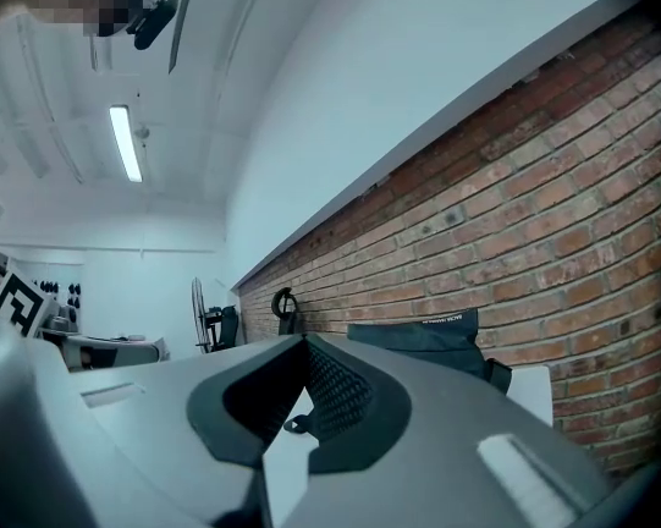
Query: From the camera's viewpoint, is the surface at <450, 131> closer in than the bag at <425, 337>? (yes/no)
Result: No
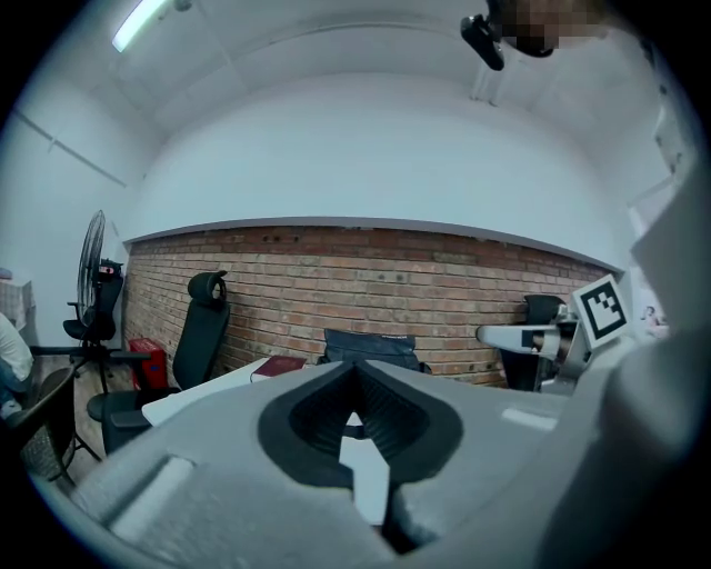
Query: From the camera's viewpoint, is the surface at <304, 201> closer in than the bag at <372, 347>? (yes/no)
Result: No
